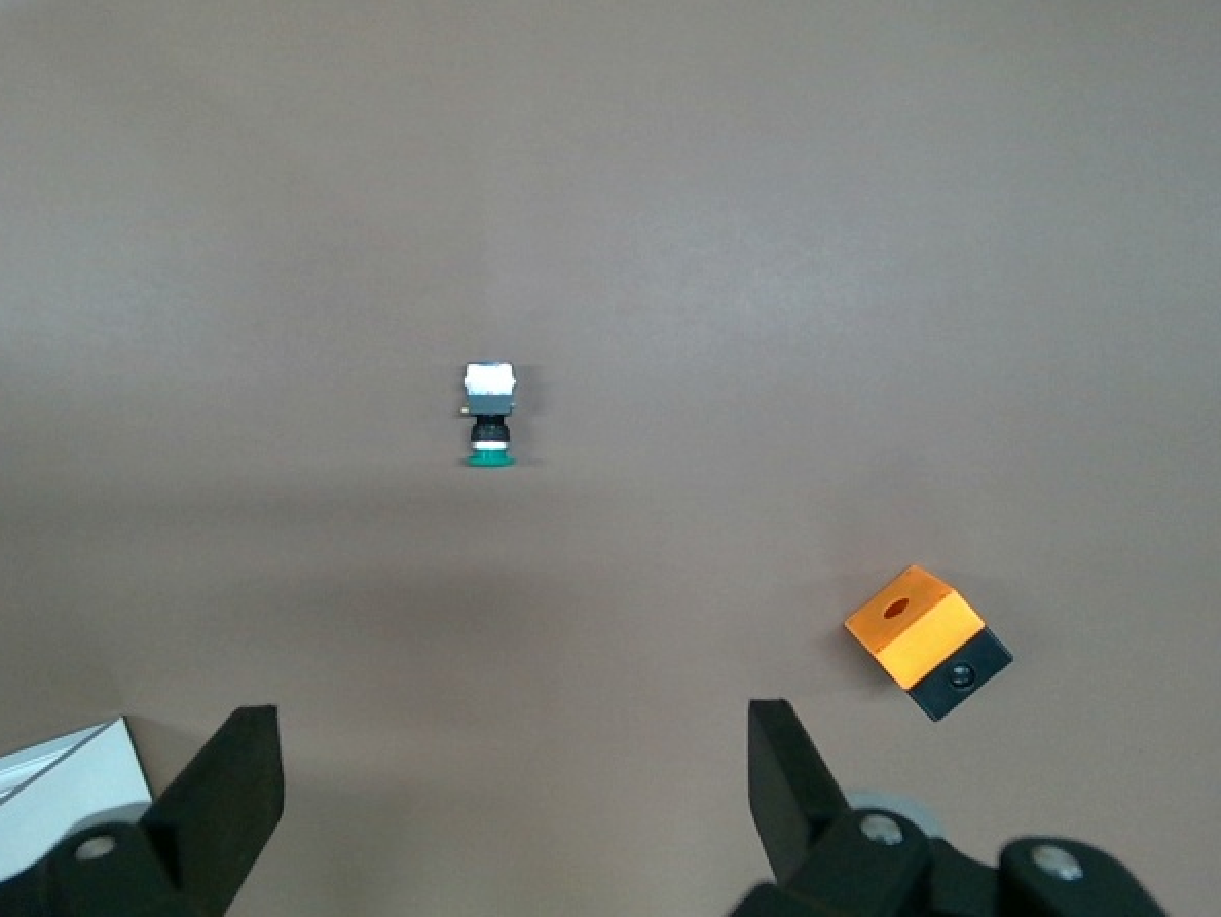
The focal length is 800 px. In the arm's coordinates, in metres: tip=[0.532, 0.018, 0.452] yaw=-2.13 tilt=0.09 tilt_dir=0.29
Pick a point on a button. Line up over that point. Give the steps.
Button: pixel (492, 414)
Going straight down, the gripper lands at: (588, 470)
Error right in the image ≈ -0.070 m
Error up in the image ≈ 0.046 m
Image right, in the arm's axes = (cos(yaw), sin(yaw)) = (cos(-2.13), sin(-2.13)) = (-0.531, -0.848)
Image up, in the arm's axes = (-sin(yaw), cos(yaw)) = (0.848, -0.531)
Move = error right × image right + error up × image up = -0.070 × (-0.531, -0.848) + 0.046 × (0.848, -0.531) = (0.076, 0.035) m
Goal = tip + move = (0.532, 0.018) + (0.076, 0.035) = (0.608, 0.053) m
Distance to move = √(0.076² + 0.035²) = 0.084 m
Lined up before moving (within 0.02 m)? 0.084 ≥ 0.02, so no
